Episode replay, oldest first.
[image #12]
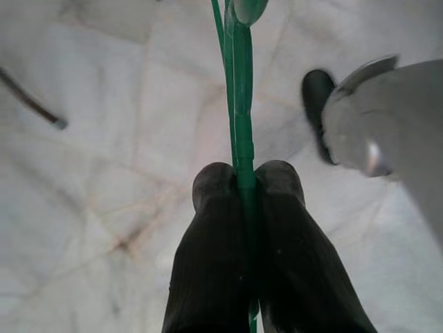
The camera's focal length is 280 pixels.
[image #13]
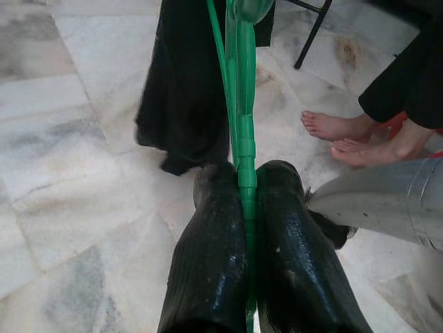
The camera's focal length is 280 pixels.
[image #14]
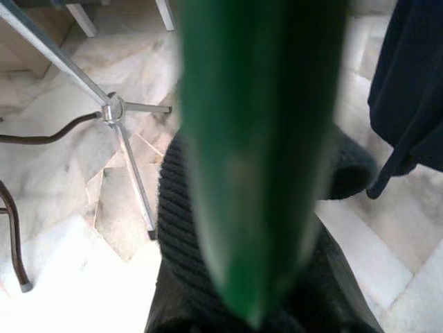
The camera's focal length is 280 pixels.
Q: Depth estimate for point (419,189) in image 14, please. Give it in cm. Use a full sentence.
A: The estimated depth of point (419,189) in image 14 from the camera is 71.8 centimetres.
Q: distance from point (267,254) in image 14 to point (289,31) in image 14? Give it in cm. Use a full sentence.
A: In the real scene, point (267,254) in image 14 and point (289,31) in image 14 are separated by 5.6 centimetres, point to point.
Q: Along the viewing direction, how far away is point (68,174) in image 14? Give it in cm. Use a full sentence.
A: The distance from the camera to point (68,174) in image 14 comes out to 92.9 centimetres.
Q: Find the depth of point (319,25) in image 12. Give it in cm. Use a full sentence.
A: The picture puts point (319,25) in image 12 at a depth of 51.9 centimetres.
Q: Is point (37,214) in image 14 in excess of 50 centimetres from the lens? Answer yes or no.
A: yes
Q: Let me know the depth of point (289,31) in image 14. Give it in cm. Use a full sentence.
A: The distance between the lens and point (289,31) in image 14 is 7.0 centimetres.
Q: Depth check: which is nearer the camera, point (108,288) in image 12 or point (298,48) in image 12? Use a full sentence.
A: Of point (108,288) in image 12 and point (298,48) in image 12, the camera is closer to point (298,48) in image 12.
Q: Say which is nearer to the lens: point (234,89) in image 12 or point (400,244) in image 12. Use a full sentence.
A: Point (234,89) in image 12 and point (400,244) in image 12 differ in depth, and the closer of them is point (234,89) in image 12.
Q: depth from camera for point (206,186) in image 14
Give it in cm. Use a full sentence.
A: Point (206,186) in image 14 sits 7.0 centimetres from the camera.
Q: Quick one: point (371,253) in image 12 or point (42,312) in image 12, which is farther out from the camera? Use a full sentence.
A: Measured from the camera, the farther of point (42,312) in image 12 and point (371,253) in image 12 is point (42,312) in image 12.
